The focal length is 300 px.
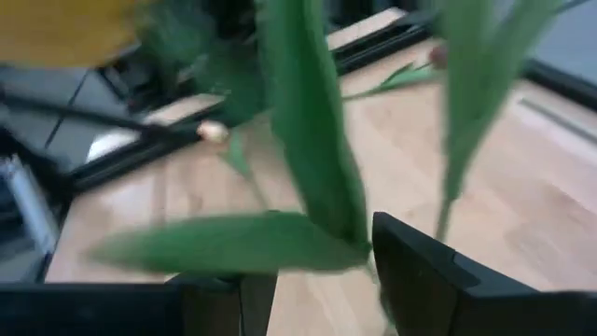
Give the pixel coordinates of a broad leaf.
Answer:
(359, 246)

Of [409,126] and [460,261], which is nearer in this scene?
[460,261]

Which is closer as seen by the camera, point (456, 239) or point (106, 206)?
point (456, 239)

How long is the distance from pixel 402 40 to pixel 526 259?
1.404ft

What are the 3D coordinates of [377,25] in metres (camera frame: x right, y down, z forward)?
(0.164, -0.301, 0.626)

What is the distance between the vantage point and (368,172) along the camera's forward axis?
383 millimetres

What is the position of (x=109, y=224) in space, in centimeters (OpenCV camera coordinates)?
(-29.3, 8.5, 46.1)

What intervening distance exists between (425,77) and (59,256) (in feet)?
2.053

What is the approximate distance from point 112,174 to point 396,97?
0.506m

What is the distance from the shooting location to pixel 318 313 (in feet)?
0.929

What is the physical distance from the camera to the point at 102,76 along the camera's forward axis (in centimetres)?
235.4

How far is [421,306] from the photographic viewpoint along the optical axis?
0.072 meters

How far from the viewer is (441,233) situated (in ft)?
0.922

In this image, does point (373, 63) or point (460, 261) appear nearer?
point (460, 261)

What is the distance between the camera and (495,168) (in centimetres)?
33.4

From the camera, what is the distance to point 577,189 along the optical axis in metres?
0.291

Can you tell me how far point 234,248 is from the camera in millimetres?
72

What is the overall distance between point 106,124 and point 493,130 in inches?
21.93
